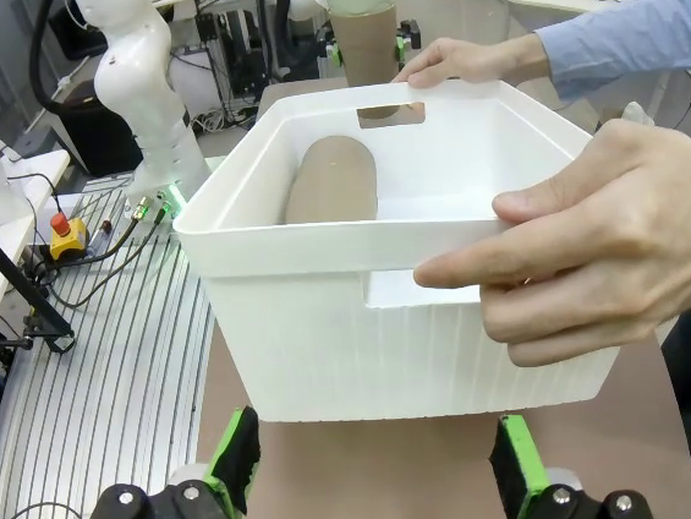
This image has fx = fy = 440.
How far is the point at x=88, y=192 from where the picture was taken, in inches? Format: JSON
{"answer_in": 38.2}

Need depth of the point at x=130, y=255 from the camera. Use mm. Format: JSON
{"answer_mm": 825}

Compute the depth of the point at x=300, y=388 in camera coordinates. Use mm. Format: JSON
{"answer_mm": 277}

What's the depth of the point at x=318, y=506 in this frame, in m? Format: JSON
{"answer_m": 0.407}

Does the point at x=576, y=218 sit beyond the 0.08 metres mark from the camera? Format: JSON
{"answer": true}

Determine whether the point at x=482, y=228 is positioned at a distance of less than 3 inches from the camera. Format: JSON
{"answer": false}

